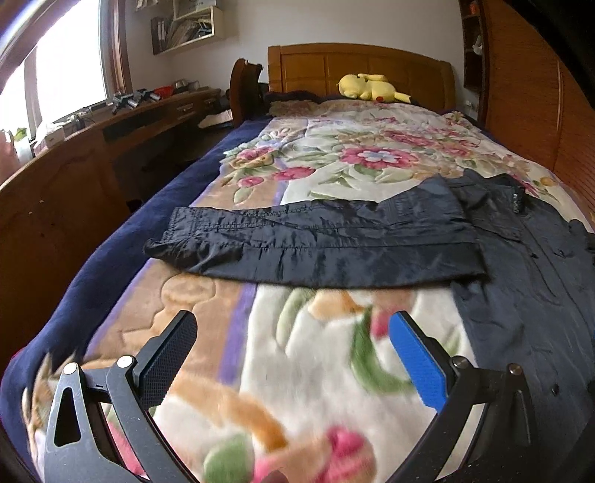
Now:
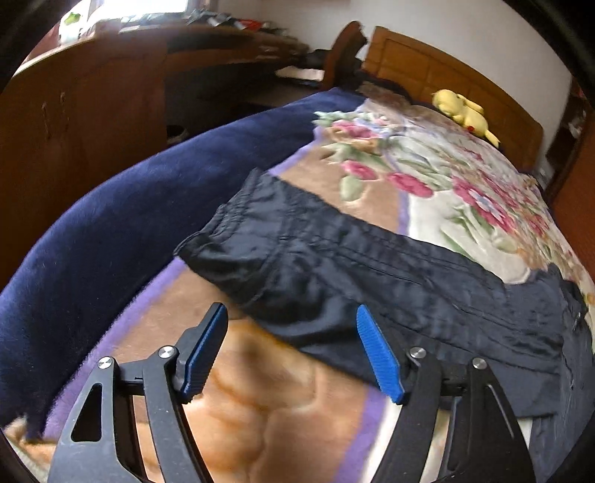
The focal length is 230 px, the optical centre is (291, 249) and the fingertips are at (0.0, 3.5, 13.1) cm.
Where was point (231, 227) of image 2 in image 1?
[169, 237]
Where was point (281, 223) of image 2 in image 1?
[190, 226]
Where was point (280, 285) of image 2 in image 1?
[186, 247]
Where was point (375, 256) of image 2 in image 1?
[240, 222]
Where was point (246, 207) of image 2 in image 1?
[174, 226]
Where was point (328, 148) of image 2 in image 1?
[228, 177]
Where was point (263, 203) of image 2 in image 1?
[181, 221]
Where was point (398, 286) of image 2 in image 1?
[255, 230]
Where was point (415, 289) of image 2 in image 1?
[266, 227]
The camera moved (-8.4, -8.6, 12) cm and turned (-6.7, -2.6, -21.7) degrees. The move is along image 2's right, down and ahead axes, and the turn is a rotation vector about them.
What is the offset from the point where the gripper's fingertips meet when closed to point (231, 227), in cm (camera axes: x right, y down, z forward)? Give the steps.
In image 1: (169, 237)
Lens distortion: too large to triangulate
Estimated depth ≈ 14.2 cm
Right of the camera = (x - centre x) × depth / focal length = (231 - 291) × 14.2 / 230 = -3.7 cm
Down from the camera = (y - centre y) × depth / focal length = (227 - 249) × 14.2 / 230 = -1.4 cm
Offset = (right, down, depth) - fingertips = (-3.7, -1.4, 14.2) - (0.0, 3.5, 13.1) = (-3.7, -4.9, 1.1) cm
Between the fingers? no
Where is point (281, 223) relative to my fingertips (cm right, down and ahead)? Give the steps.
In image 1: (190, 226)
Lens distortion: too large to triangulate
Estimated depth ≈ 15.0 cm
Right of the camera = (x - centre x) × depth / focal length = (281 - 291) × 15.0 / 230 = -0.7 cm
Down from the camera = (y - centre y) × depth / focal length = (223 - 249) × 15.0 / 230 = -1.7 cm
Offset = (right, down, depth) - fingertips = (-0.7, -1.7, 15.0) - (0.0, 3.5, 13.1) = (-0.7, -5.2, 1.9) cm
Between the fingers? no
